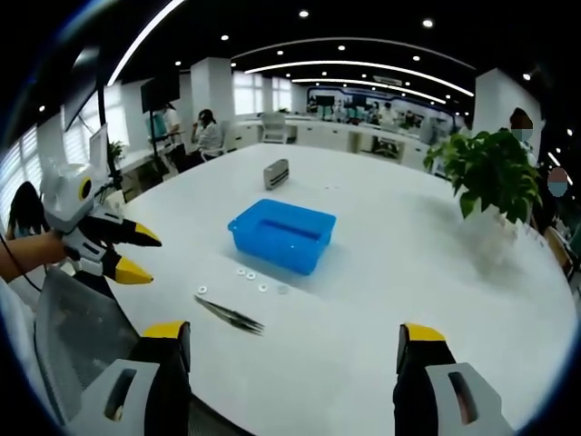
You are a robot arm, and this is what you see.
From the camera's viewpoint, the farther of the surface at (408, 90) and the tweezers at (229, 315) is the surface at (408, 90).
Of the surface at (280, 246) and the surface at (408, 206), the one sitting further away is the surface at (408, 206).
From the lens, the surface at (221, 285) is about one foot away.
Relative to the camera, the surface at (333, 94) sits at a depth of sixteen feet.
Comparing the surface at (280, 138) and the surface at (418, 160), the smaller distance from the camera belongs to the surface at (418, 160).
